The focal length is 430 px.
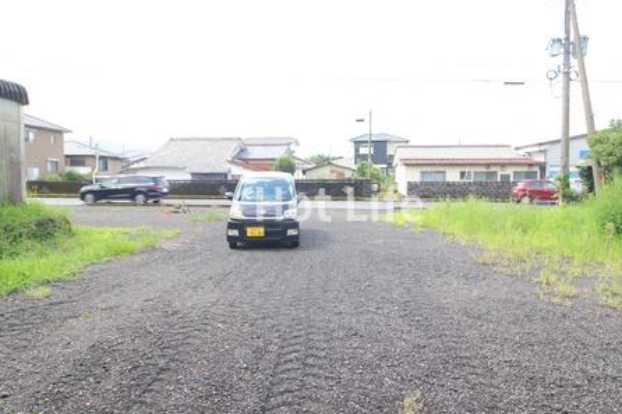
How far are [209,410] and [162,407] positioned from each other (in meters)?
0.27

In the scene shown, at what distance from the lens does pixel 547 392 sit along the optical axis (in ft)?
8.22

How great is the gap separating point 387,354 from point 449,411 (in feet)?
2.63

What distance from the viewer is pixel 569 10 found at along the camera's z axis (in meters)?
12.2

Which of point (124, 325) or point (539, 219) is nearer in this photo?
point (124, 325)

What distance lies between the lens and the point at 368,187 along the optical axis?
27.8 metres

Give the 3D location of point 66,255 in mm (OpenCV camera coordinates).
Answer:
(-3758, 750, 6870)

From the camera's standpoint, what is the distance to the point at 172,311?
164 inches

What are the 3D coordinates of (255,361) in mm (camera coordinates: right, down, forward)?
(-375, 1073, 3009)

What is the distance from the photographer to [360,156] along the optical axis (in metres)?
52.9

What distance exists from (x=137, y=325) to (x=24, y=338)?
2.75 feet

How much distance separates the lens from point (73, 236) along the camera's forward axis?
28.9ft

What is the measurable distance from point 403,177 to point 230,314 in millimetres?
26917

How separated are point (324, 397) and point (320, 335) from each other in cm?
98

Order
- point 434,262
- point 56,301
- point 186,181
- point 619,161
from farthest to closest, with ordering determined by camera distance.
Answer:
point 186,181 → point 619,161 → point 434,262 → point 56,301

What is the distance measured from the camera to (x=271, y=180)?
29.5 feet

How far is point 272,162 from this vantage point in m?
38.2

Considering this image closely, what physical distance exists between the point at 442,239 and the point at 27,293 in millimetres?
7730

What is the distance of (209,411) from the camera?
7.85ft

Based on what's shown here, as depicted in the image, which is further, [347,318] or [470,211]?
[470,211]

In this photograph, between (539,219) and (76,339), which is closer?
(76,339)

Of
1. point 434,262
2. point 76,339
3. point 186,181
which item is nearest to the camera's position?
point 76,339

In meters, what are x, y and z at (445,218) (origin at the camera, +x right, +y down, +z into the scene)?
(3.87, 0.32, 11.98)
